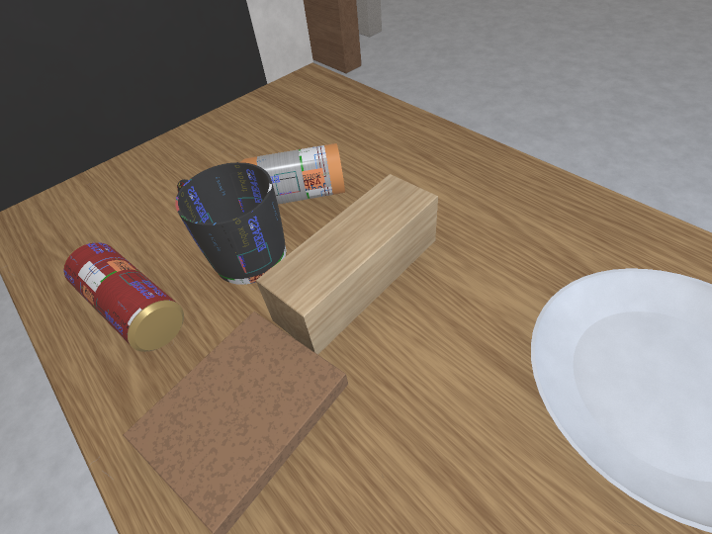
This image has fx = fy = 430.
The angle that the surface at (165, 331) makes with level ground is 90 deg.
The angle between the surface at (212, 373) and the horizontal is 0 deg.
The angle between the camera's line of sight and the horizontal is 49 deg.
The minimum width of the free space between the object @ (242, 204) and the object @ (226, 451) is 0.050 m.
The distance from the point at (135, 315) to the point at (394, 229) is 0.236 m.
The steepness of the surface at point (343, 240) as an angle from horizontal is 0 deg.
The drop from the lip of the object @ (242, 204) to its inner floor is 0.085 m.
